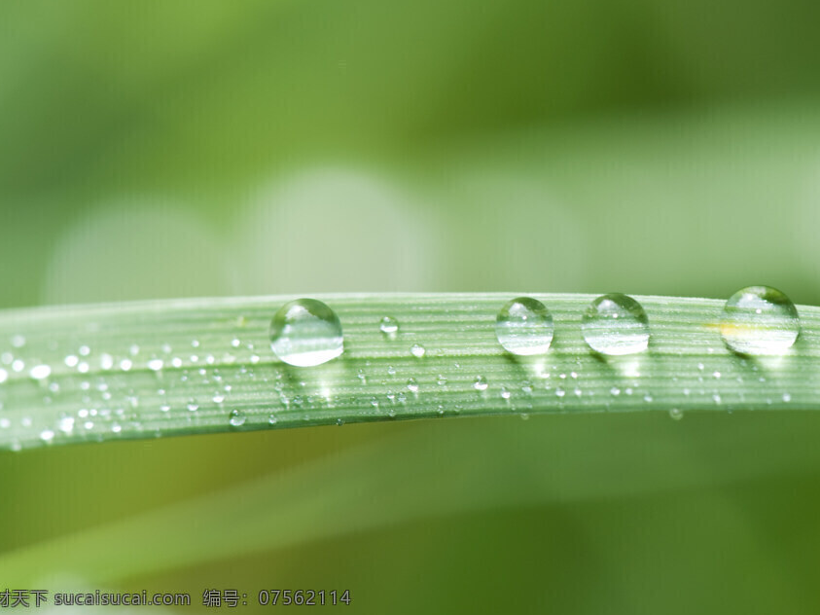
(1) What's the camera depth reading for the tiny water bead seen at 759,322, in centimeters? Digits only.
Solution: 4.2
(2) How far does the row of dewdrops lie from the point of view of this shot, in centimeters? Digits only.
Solution: 4.0
(3) Q: distance between the row of dewdrops seen at 536,328 and the tiny water bead seen at 759,322, in centimeters? Digits only.
Solution: 0.9
